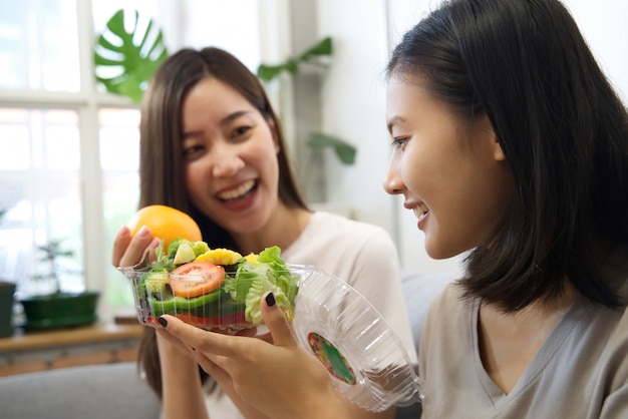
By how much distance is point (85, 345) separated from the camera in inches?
87.8

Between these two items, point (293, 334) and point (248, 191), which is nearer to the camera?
point (293, 334)

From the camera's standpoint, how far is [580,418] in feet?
2.46

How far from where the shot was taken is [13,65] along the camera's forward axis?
2.60 meters

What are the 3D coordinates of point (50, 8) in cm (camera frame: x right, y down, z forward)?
(-115, -88, 266)

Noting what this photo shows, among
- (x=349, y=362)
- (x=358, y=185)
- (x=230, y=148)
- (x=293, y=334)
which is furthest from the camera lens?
(x=358, y=185)

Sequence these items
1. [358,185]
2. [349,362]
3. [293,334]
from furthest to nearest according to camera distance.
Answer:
[358,185] → [349,362] → [293,334]

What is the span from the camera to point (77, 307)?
2336mm

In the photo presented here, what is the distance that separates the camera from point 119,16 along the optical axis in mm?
2475

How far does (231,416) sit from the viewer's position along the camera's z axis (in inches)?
48.5

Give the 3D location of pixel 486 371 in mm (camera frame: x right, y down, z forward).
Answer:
(255, 240, 904)

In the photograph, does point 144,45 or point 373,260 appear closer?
point 373,260

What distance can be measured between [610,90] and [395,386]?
530 millimetres

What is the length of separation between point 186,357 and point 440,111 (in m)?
0.68

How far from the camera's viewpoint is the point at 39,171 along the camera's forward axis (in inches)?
103

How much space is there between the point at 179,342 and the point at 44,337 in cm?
156

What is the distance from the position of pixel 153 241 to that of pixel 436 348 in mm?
497

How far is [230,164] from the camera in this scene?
123 cm

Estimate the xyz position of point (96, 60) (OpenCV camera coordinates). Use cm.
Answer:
(-92, -63, 257)

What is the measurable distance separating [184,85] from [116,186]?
158 centimetres

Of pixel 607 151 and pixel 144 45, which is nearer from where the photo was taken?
pixel 607 151

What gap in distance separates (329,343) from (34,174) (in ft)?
6.93

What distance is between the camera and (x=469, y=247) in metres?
0.85
